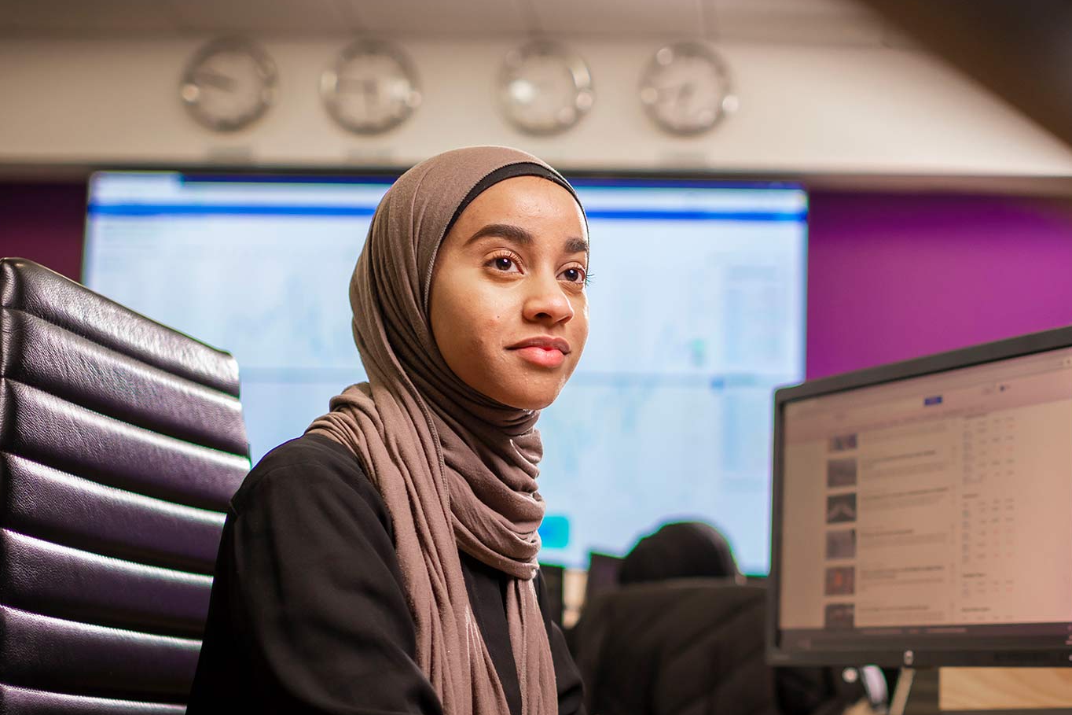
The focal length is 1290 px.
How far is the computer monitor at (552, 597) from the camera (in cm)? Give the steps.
Endpoints: (558, 565), (559, 626)
Actual size ≈ 15.7 cm
Apparent size = sqrt((559 - 558)^2 + (626 - 565)^2) = 61 px
Distance = focal length * actual size / apparent size = 1290 * 15.7 / 61 = 332.0 cm
